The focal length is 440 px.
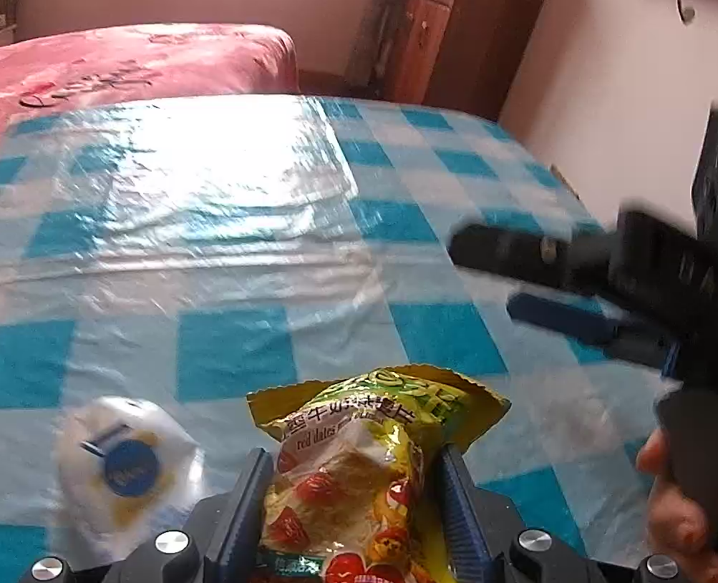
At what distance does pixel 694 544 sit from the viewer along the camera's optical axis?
101mm

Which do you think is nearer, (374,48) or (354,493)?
(354,493)

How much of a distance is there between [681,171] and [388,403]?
93.7 centimetres

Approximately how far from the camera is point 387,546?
80mm

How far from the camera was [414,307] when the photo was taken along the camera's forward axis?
25.0 cm

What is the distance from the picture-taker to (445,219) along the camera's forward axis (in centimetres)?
33.1

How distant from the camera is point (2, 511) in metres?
0.12

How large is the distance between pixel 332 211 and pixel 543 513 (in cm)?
23.4

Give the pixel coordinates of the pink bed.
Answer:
(3, 89)

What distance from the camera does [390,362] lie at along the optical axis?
0.22 metres

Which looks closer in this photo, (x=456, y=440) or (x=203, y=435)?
(x=456, y=440)

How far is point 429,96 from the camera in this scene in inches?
58.00

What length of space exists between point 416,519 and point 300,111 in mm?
442

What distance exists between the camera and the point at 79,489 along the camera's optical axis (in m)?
0.12

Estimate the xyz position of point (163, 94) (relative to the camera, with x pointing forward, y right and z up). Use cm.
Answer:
(66.3, -33.6, 35.5)

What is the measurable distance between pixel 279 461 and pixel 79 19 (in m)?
2.97

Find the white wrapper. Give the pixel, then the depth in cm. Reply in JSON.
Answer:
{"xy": [126, 475], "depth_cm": 13.0}

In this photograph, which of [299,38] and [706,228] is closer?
[706,228]

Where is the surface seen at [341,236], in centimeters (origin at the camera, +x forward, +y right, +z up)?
(28.8, -1.1, 3.6)

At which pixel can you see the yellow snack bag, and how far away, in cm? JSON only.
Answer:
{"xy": [361, 509], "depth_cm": 8.7}
